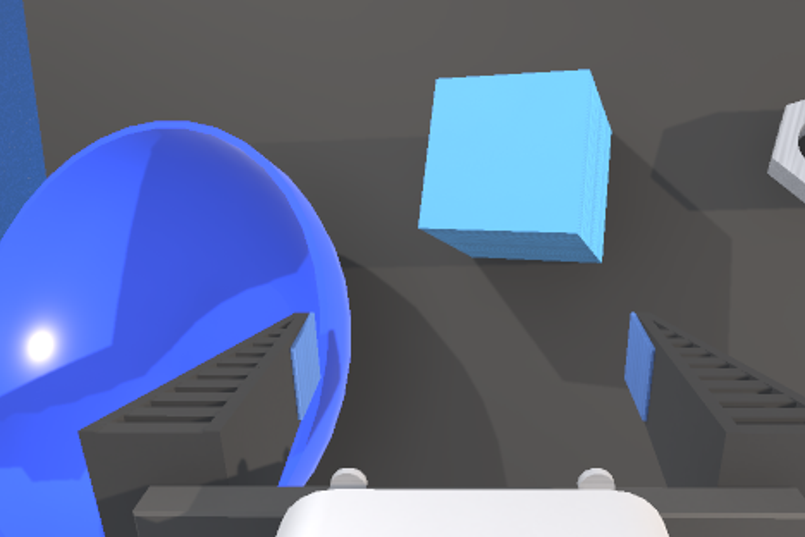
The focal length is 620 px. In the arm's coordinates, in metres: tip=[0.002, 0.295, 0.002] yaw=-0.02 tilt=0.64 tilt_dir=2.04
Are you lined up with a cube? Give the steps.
Cube: pixel (518, 166)
Going straight down, the gripper lands at: (561, 358)
Offset right in the image: about -0.001 m
Offset up in the image: about 0.059 m
Image right, in the arm's axes = (cos(yaw), sin(yaw)) = (cos(-0.02), sin(-0.02)) = (1.000, -0.020)
Image up, in the arm's axes = (-sin(yaw), cos(yaw)) = (0.020, 1.000)
Move = offset right * image right + offset up * image up = -0.001 * (1.000, -0.020) + 0.059 * (0.020, 1.000) = (0.000, 0.059) m
Goal = tip + move = (0.002, 0.295) + (0.000, 0.059) = (0.002, 0.354) m
Distance to move = sqrt(0.000^2 + 0.059^2) = 0.059 m
Lined up (within 0.02 m)? 0.059 >= 0.02, so no
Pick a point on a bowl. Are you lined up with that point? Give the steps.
Bowl: pixel (126, 320)
Going straight down, the gripper lands at: (561, 358)
Offset right in the image: about -0.202 m
Offset up in the image: about 0.019 m
Image right, in the arm's axes = (cos(yaw), sin(yaw)) = (cos(-0.02), sin(-0.02)) = (1.000, -0.020)
Image up, in the arm's axes = (-sin(yaw), cos(yaw)) = (0.020, 1.000)
Move = offset right * image right + offset up * image up = -0.202 * (1.000, -0.020) + 0.019 * (0.020, 1.000) = (-0.202, 0.023) m
Goal = tip + move = (0.002, 0.295) + (-0.202, 0.023) = (-0.200, 0.318) m
Distance to move = sqrt((-0.202)^2 + 0.023^2) = 0.203 m
Lined up (within 0.02 m)? 0.203 >= 0.02, so no
